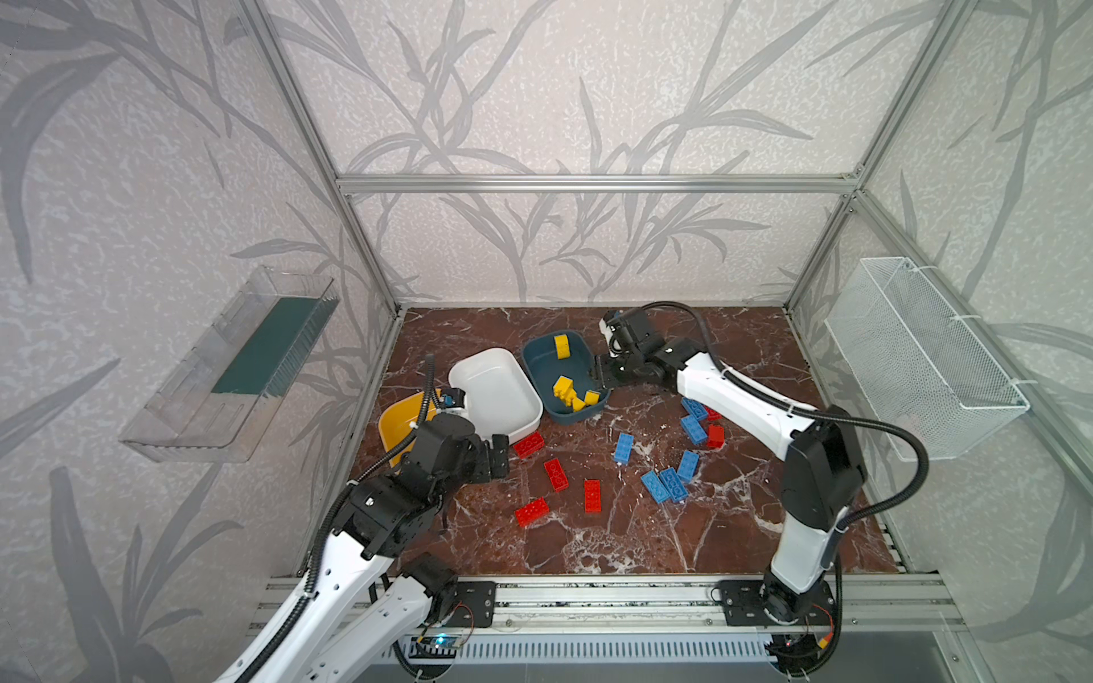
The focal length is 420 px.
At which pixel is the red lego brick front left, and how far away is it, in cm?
(535, 509), 84.0 cm
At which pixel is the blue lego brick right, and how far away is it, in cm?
(687, 468), 90.3 cm
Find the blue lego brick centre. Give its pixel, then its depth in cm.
(624, 448), 93.5 cm
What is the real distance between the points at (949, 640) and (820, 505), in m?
0.54
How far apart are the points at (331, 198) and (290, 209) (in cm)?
13.8
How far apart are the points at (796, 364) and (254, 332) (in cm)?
120.6
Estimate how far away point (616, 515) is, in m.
0.86
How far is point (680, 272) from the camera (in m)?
1.20
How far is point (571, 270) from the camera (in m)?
1.18
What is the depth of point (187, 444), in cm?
61.3
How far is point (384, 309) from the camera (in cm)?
123.6
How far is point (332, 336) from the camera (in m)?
0.99
